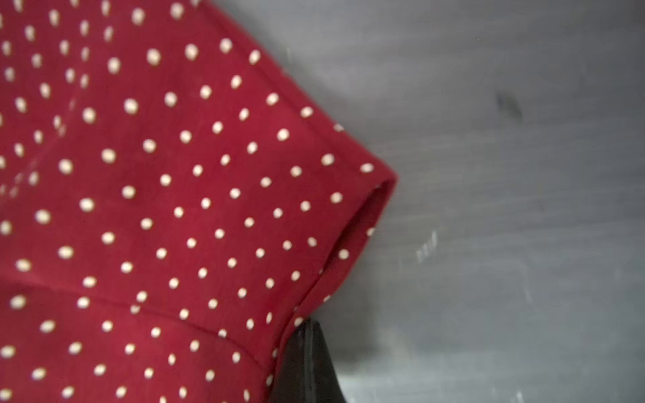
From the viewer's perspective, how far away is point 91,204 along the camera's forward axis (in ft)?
0.274

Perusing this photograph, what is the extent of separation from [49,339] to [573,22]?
9.22 inches

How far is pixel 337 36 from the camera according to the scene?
87 mm

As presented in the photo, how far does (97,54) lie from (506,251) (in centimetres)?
16.6

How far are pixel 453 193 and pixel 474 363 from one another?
6.7cm

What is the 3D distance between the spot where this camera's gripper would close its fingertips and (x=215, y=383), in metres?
0.044

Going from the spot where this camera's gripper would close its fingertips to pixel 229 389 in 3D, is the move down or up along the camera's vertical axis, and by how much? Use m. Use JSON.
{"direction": "down", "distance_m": 0.023}

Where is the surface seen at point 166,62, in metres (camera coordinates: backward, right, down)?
(-0.078, -0.050, -0.046)

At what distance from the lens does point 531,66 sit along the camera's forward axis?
0.085 metres

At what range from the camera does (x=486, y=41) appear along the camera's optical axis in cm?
8.5

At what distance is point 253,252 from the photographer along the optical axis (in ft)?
0.287

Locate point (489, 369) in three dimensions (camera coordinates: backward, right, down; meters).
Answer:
(-0.094, 0.075, 0.065)

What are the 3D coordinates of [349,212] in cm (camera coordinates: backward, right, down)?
(-8.3, 1.5, 0.3)

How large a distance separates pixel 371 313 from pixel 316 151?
0.066 m

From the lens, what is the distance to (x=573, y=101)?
8.5 centimetres

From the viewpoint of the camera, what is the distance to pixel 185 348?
0.093 meters

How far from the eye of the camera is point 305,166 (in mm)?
83

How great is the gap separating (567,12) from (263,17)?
113mm

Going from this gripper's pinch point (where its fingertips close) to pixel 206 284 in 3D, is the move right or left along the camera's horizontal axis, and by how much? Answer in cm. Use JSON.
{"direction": "left", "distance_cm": 4.0}

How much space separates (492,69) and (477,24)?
17 mm

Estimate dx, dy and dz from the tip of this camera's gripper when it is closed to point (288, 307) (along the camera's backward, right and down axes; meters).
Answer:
(0.004, -0.007, -0.012)

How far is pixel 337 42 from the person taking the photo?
3.45 inches
